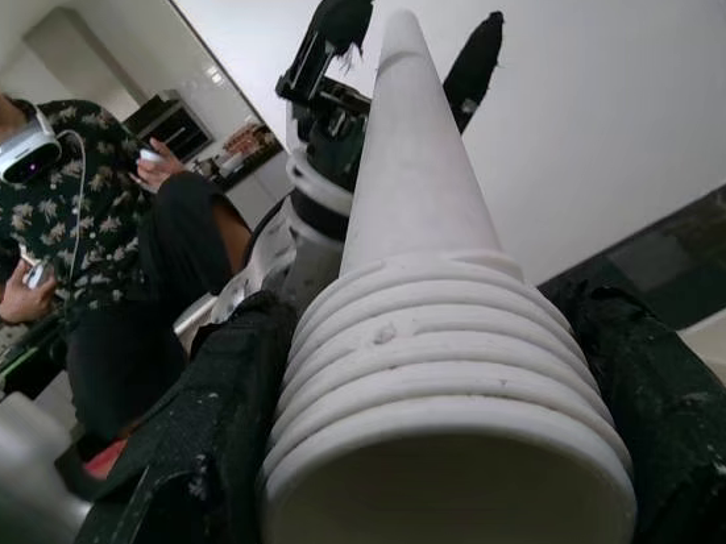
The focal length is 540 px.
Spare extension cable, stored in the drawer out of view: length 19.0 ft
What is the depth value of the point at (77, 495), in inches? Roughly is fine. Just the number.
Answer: 13
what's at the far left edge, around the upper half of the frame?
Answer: It's a person in a dark patterned shirt with a white headset hanging around the neck.
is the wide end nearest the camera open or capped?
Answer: It's open, you can see into the hollow inside.
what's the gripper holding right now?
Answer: a white ribbed, tapered hollow object
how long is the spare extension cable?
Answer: The spare extension cable is 19.0 ft long.
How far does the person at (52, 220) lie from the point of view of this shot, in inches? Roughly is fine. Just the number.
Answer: 47
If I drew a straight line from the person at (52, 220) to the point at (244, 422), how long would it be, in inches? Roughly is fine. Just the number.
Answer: 52
